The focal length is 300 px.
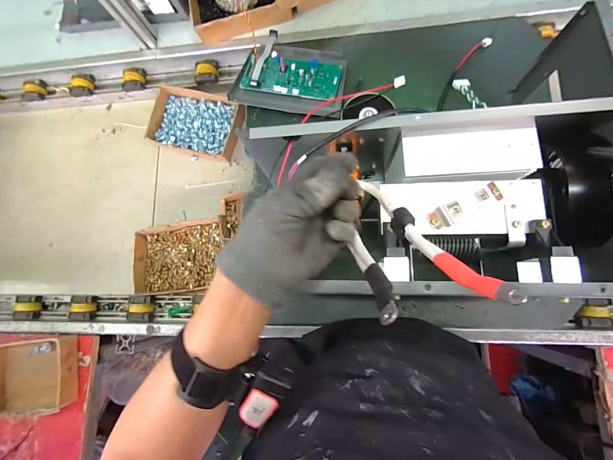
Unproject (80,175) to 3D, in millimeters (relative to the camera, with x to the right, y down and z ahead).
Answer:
(-599, -144, 796)

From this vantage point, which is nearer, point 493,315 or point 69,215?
point 493,315

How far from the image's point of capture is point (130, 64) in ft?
2.51

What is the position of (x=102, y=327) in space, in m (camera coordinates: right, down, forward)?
(-0.427, 0.204, 0.630)

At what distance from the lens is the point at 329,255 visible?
26.6 cm

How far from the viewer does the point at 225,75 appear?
75.4 centimetres

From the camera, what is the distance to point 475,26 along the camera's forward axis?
598 millimetres

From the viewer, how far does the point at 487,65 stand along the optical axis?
59.1 centimetres

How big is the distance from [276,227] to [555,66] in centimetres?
50.3

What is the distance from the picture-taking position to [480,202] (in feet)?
1.15

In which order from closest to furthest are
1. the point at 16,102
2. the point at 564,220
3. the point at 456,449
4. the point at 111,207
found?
the point at 456,449 → the point at 564,220 → the point at 111,207 → the point at 16,102

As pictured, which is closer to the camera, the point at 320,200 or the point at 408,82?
the point at 320,200

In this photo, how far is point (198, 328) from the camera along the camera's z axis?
9.71 inches

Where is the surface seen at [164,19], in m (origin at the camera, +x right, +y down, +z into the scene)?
(-0.339, -0.503, 0.717)

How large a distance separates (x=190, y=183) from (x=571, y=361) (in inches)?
35.50

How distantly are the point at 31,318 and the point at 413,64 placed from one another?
1.00 meters

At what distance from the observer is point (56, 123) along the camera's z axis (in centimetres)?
84.0

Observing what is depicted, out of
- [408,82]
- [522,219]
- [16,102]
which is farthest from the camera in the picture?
[16,102]

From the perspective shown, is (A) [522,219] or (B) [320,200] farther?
(A) [522,219]

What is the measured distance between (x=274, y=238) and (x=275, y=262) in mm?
19

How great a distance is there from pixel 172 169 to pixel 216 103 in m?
0.20

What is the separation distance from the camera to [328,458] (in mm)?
153

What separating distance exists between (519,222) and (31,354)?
92.7 cm
